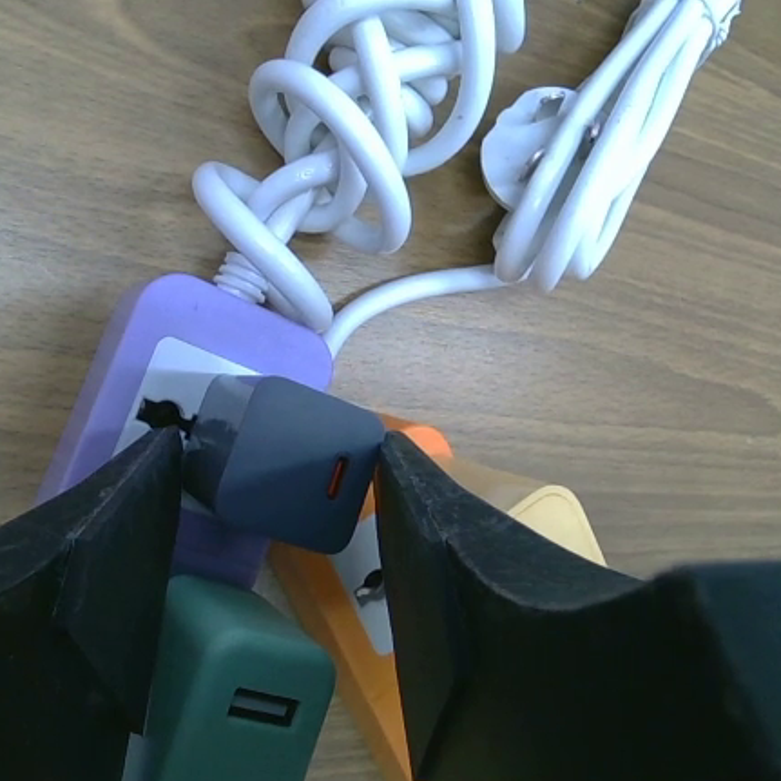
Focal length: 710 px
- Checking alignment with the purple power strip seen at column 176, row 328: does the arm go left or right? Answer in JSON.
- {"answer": "left"}
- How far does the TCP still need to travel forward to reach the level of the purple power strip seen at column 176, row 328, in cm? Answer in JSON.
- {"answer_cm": 2.0}
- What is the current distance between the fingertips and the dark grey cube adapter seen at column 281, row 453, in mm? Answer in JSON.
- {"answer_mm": 19}
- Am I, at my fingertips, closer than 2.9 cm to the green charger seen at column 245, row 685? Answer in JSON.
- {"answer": false}
